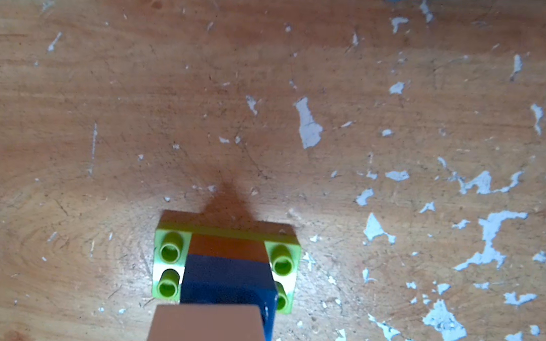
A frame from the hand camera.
Query: Distance between pixel [184, 330] and pixel [356, 185] please
(Unit: cm) A rough figure will do.
Result: Close to 10 centimetres.
Query: camera distance: pixel [184, 330] less than pixel [232, 145]? (yes/no)
Result: yes
Query: I want to know how far pixel [356, 185] is from the camera. (Unit: cm) A rough figure will do.
Result: Looks like 16 centimetres.
Query: Give the depth of pixel [28, 28] relative to the camera. (Unit: cm) A rough figure will do.
Result: 13 centimetres, roughly.
Query: i need the depth for pixel [21, 62]
(Unit: cm) A rough figure will do.
Result: It's roughly 13 centimetres from the lens.
Query: How far from the camera would you say pixel [518, 28] is in cm? A rough figure will do.
Result: 16 centimetres from the camera.
